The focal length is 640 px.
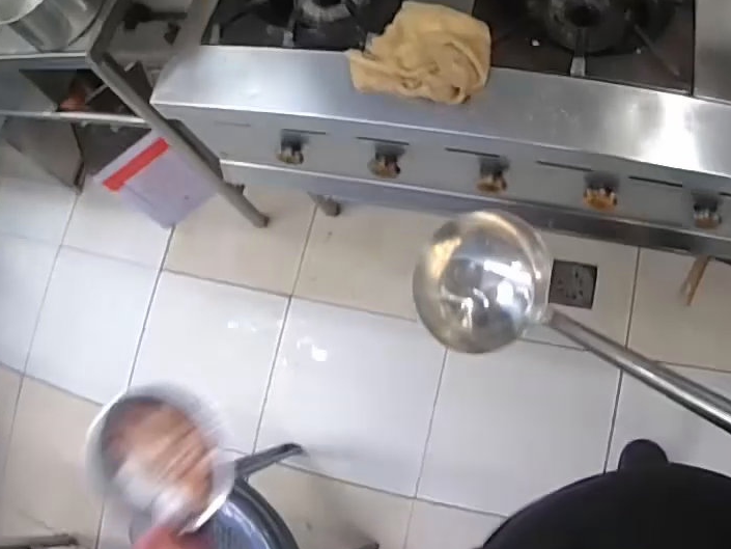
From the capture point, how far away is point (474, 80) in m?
0.749

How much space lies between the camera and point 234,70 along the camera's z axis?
862mm

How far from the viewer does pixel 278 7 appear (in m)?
0.964

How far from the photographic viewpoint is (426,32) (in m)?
0.782

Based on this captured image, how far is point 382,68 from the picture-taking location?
2.580 ft

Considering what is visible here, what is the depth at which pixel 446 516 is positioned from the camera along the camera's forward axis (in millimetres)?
1356

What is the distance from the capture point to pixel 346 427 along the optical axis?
1.498 m

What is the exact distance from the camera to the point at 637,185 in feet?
2.658

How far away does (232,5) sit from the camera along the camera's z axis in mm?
907
